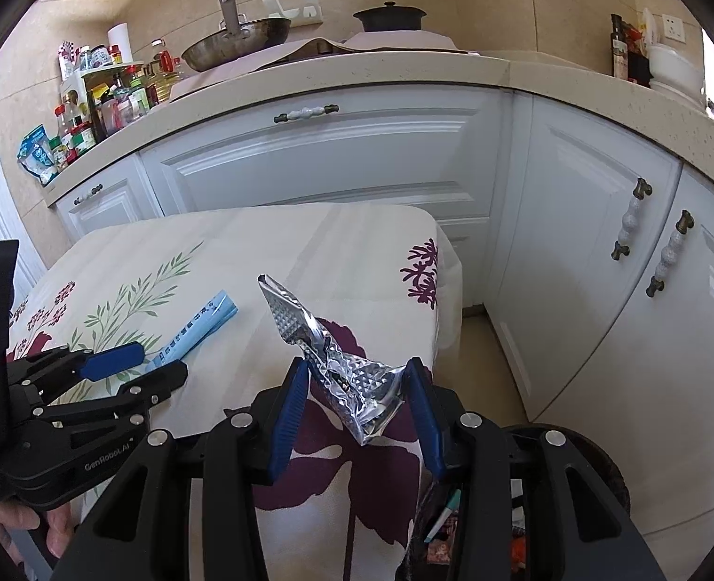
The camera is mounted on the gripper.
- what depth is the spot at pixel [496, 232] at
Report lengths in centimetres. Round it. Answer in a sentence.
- Measured from the camera, the spot at pixel [496, 232] is 67 centimetres away.
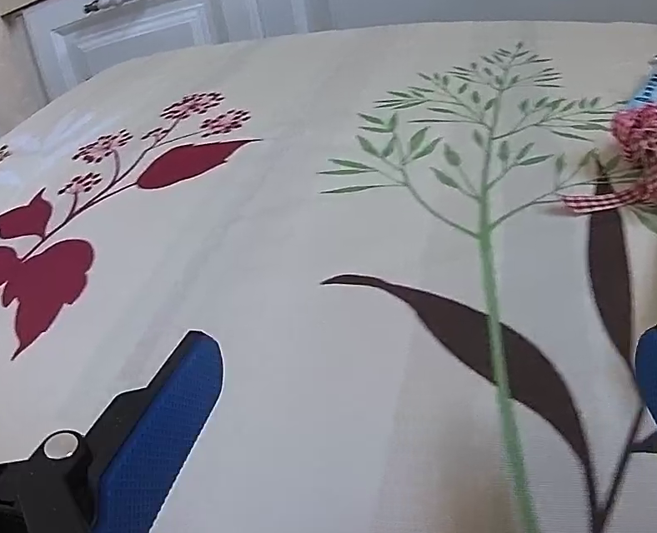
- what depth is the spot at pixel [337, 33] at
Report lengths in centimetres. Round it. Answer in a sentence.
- Measured from the camera, the spot at pixel [337, 33] is 49 centimetres away.
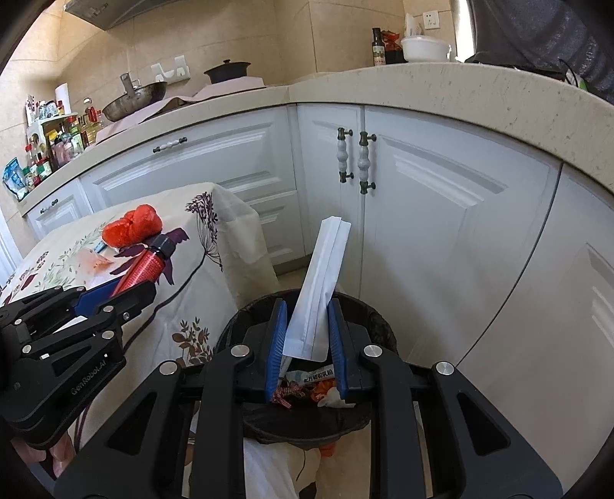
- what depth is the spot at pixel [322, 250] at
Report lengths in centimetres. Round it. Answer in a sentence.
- Measured from the camera, the spot at pixel [322, 250] is 14 centimetres away.
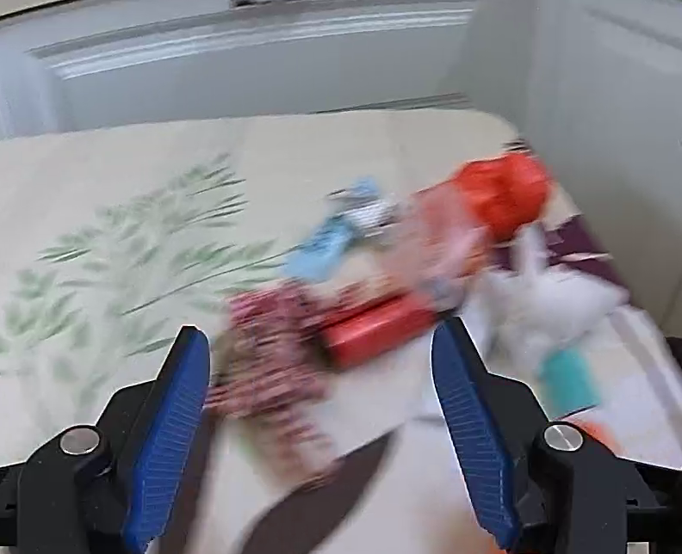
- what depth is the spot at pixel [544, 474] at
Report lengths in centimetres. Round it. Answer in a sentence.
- Measured from the camera, the spot at pixel [544, 474] is 8 centimetres away.
